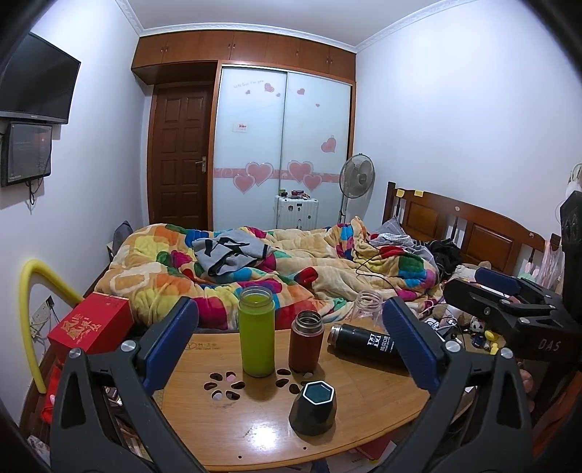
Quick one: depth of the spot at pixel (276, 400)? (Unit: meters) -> ~0.32 metres
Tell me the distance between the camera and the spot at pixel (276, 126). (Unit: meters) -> ~2.16 metres
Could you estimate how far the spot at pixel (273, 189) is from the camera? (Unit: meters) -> ~2.36 metres
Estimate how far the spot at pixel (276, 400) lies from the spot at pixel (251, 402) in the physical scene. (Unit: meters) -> ~0.05 metres
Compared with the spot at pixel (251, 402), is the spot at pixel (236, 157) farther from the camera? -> Yes
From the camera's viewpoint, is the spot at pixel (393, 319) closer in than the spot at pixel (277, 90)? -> Yes
